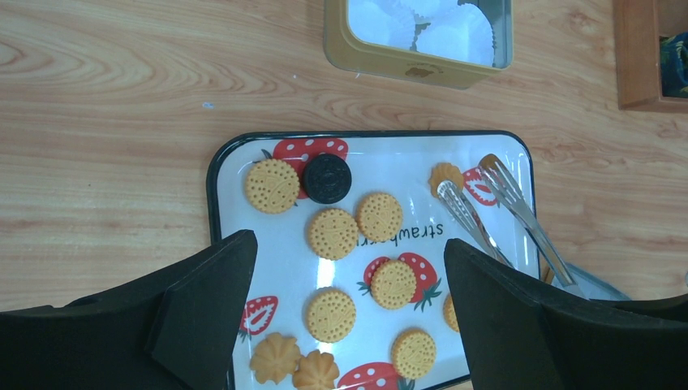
Vector, fingertips to the golden cookie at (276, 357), camera axes x right, y down, z forward, centimeters.
-6.4, 12.1, 15.7
